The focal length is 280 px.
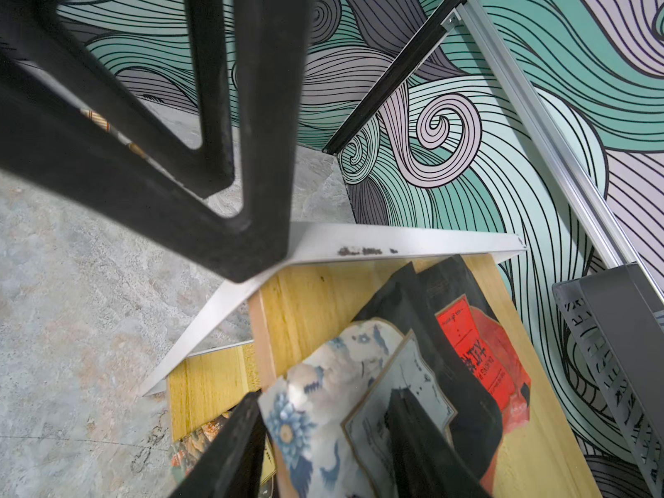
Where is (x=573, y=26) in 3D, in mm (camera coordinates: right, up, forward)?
(346, 299, 410)

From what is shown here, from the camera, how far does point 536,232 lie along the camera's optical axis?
444 mm

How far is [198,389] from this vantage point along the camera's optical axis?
217 mm

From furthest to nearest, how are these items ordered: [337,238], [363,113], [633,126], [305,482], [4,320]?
[363,113] > [633,126] > [4,320] > [337,238] > [305,482]

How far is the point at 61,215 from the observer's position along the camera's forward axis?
0.33 m

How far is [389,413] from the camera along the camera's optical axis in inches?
3.53

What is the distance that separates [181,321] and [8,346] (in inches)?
6.23

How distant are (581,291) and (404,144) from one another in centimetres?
42.8

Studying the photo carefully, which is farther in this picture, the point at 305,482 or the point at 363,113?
the point at 363,113

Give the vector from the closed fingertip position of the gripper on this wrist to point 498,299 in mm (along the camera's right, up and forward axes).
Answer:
(109, 20, 88)

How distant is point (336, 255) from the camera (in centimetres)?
9.0

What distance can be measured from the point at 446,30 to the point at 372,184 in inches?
12.22

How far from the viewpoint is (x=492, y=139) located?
0.49 meters

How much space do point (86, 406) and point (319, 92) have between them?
2.040 ft

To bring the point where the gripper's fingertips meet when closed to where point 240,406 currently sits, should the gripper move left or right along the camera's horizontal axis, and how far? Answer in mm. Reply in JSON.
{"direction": "left", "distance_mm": 25}

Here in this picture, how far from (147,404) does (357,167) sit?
616 millimetres

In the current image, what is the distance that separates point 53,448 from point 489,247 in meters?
0.42

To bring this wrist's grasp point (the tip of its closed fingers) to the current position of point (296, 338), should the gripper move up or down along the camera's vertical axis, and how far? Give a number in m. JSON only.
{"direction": "up", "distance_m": 0.021}

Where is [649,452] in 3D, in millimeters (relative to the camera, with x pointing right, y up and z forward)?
(264, -159, 244)

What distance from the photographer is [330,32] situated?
50.3 centimetres

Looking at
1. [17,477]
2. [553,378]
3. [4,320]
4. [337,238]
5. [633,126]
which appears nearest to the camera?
[337,238]

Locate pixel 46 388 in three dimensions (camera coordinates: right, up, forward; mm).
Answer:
(-291, -132, 275)

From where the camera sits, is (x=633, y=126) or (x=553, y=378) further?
(x=553, y=378)

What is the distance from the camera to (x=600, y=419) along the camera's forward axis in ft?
1.28

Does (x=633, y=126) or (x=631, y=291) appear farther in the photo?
(x=633, y=126)

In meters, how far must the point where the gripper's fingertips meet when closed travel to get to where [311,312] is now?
0.03

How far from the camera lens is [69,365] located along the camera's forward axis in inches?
11.42
